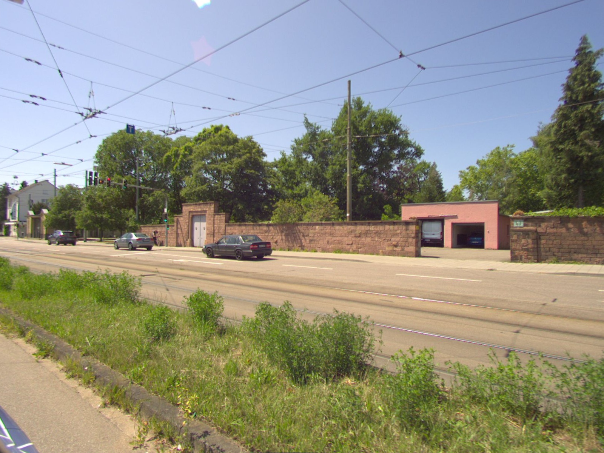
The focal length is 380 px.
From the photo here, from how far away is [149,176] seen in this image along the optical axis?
43.1 m

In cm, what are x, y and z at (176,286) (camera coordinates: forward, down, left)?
(1083, 170, 365)

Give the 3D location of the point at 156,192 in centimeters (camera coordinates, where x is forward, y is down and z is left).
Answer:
(4102, -363, 1602)

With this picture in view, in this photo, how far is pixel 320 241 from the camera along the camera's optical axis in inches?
957

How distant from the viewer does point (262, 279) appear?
41.7ft

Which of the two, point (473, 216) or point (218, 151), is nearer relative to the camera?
point (473, 216)

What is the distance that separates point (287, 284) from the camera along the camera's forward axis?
37.6 feet

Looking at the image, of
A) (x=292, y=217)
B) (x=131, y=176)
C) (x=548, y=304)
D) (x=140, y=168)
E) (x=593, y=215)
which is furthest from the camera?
(x=140, y=168)

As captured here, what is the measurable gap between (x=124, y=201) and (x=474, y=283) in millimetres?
41731

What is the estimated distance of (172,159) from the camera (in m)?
47.6

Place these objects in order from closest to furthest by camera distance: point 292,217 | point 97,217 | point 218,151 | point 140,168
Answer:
point 292,217 → point 218,151 → point 140,168 → point 97,217

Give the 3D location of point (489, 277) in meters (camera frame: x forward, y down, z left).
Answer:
(13.10, 1.70, -6.44)

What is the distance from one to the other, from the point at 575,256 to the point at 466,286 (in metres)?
7.87

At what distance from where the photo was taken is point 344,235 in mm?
23049

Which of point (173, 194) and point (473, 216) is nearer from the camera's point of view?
point (473, 216)

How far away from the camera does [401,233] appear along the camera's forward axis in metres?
20.7

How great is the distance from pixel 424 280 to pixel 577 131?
1398 cm

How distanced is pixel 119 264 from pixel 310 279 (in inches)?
446

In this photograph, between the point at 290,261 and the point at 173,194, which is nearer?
the point at 290,261

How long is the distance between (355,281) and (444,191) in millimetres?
56207

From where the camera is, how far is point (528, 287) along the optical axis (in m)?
10.9

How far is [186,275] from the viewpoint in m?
14.0

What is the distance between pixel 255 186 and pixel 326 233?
57.2 ft
